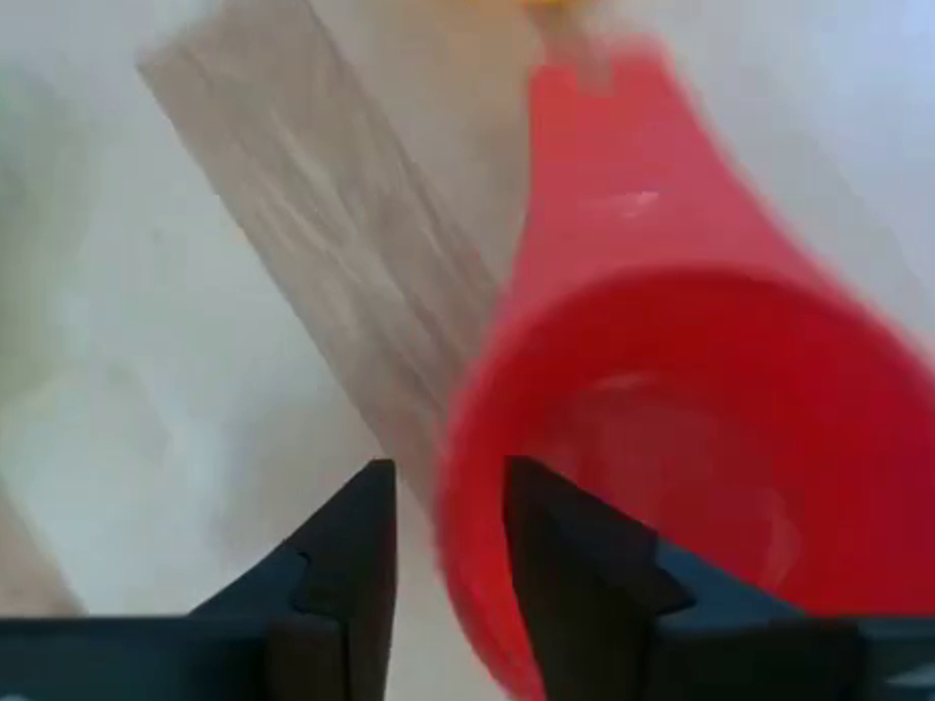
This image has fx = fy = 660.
If the red cup at (692, 374) slid sideways at a constant speed, which way, right or left, would get it out of the photo sooner?
right

If someone wants the gripper to touch the red cup at (692, 374), which way, right or left, should they move it in the camera's view?
right

